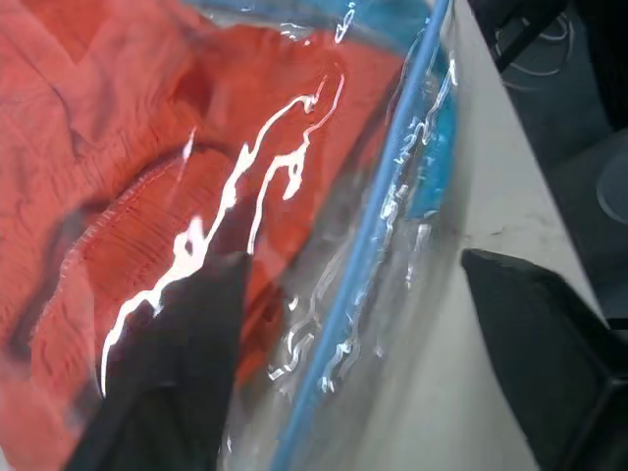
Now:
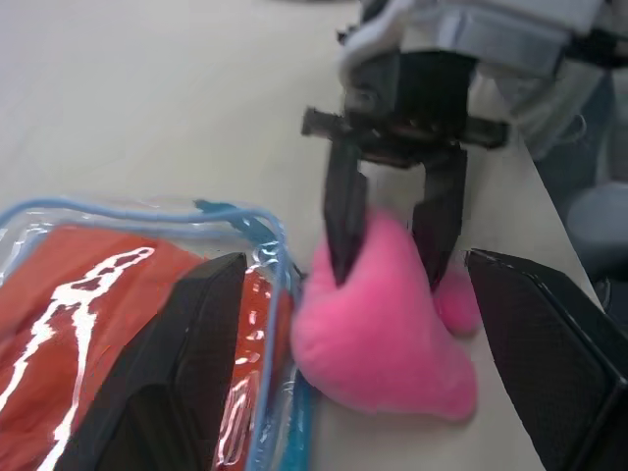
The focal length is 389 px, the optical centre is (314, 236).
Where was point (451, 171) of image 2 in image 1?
out of view
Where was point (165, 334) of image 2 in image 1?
on the gripper
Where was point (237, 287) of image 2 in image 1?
on the gripper
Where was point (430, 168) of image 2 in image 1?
out of view
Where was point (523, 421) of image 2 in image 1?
on the gripper
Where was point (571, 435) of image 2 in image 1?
on the gripper
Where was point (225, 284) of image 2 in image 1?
on the gripper
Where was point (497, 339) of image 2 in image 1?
on the gripper
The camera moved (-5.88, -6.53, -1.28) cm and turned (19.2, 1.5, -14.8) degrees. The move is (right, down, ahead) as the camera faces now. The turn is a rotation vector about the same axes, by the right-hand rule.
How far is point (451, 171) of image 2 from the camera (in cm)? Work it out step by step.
In image 1: out of view, so can't triangulate
Estimated depth ≈ 18.4 cm
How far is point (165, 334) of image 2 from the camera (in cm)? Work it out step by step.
In image 1: it moves with the camera, so can't triangulate
Estimated depth ≈ 6.4 cm
